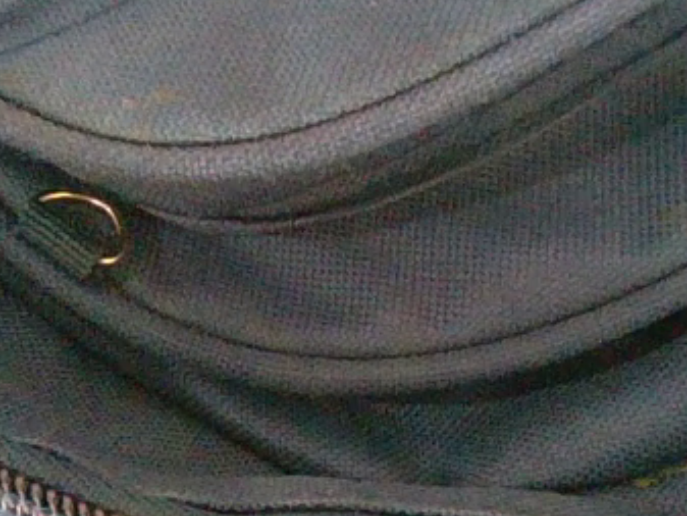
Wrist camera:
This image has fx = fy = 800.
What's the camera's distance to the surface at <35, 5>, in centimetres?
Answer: Looking through the camera, the surface at <35, 5> is about 10.0 cm away.
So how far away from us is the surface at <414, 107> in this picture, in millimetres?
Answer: The distance between the lens and the surface at <414, 107> is 91 mm.
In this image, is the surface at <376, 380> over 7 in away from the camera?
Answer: no
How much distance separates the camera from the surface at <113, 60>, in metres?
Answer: The camera sees the surface at <113, 60> at a depth of 0.098 m.
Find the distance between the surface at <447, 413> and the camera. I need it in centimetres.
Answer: The z-distance from the camera to the surface at <447, 413> is 10.4 cm.
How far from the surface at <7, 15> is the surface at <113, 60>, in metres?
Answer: The segment joining the surface at <113, 60> and the surface at <7, 15> has a length of 0.015 m.
